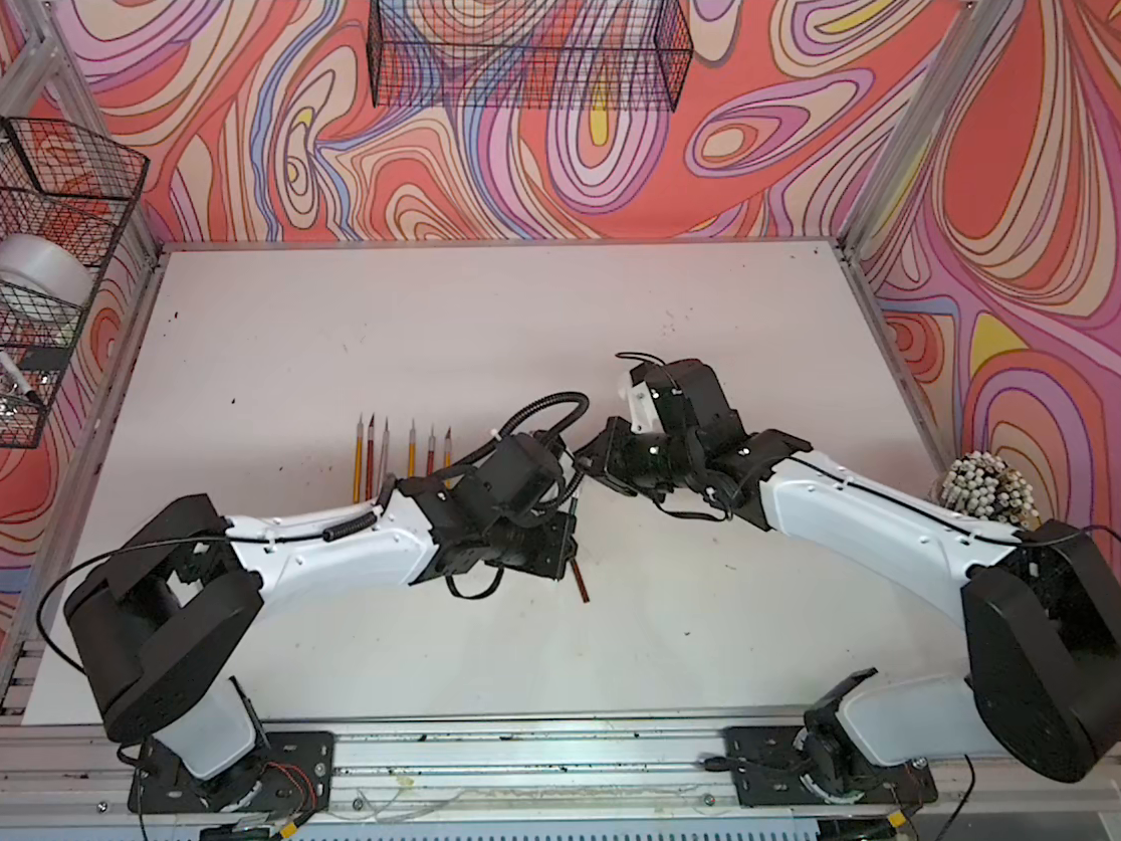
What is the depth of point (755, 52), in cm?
101.8
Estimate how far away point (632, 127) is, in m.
1.107
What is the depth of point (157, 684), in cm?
42.8
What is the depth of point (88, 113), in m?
1.037
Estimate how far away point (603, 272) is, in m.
1.249
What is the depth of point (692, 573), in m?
0.886
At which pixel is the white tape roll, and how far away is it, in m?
(33, 271), 0.757 m
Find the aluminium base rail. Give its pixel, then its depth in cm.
(602, 790), 74.6 cm
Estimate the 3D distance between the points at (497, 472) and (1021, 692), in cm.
38.8
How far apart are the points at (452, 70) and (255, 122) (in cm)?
30.6
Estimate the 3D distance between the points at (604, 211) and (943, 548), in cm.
81.7
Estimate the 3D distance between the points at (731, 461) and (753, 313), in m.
0.555
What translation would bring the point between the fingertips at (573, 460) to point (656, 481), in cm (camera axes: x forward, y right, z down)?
-11.9, 6.8, -0.2
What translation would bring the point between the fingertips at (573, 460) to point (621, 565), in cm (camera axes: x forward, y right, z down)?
2.5, 6.2, 13.2
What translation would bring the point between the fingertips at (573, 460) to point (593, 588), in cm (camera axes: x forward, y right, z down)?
1.4, 2.6, 15.6
